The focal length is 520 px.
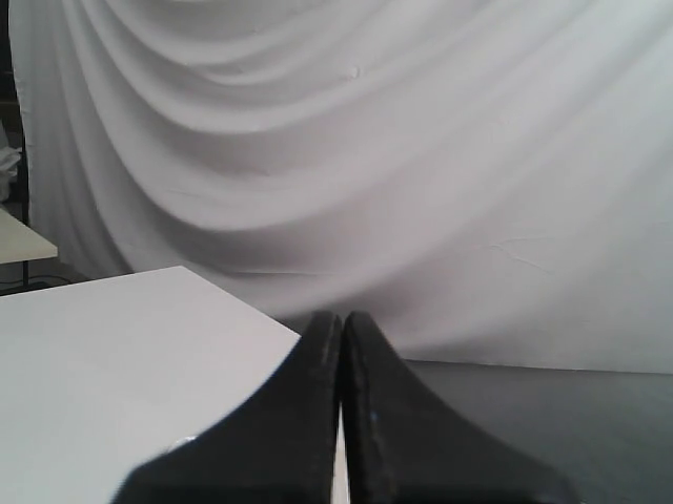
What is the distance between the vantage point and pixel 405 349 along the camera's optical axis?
104.9 cm

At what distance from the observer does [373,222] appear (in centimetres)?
102.1

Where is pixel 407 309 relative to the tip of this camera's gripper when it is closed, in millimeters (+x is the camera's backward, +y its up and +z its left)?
(-905, -120, -141)

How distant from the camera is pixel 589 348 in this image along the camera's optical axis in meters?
0.840

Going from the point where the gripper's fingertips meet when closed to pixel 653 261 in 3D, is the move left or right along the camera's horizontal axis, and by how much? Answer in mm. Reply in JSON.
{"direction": "right", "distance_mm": 463}

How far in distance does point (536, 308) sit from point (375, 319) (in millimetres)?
324

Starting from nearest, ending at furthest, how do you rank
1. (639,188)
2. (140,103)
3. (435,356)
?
(639,188), (435,356), (140,103)

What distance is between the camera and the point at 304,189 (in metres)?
1.096

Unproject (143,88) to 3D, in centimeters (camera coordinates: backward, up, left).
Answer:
(-129.6, 35.5, 47.6)

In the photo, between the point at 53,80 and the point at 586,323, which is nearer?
the point at 586,323

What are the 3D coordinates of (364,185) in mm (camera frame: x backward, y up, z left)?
(-1015, 91, -57)

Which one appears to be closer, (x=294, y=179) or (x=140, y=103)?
(x=294, y=179)

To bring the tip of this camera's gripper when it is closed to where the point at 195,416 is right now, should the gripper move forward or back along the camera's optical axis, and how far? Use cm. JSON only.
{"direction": "forward", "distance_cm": 59.0}

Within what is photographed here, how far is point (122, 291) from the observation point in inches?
40.85

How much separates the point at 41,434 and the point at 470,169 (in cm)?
73.5

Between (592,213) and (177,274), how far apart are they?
0.827m

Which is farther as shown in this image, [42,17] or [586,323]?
[42,17]

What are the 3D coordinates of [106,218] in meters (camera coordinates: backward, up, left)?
(-1.482, 0.036, 0.649)

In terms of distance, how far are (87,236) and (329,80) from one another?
0.995 m

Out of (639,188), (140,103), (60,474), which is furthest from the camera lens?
(140,103)

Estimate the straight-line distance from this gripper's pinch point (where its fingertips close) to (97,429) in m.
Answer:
0.656

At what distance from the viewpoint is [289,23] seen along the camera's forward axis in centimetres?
102.6

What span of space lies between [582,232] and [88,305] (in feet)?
2.829

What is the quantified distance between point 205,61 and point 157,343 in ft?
2.110

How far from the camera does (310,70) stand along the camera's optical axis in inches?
40.42

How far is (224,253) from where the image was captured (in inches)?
49.47

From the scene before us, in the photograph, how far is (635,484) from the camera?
2.731 feet
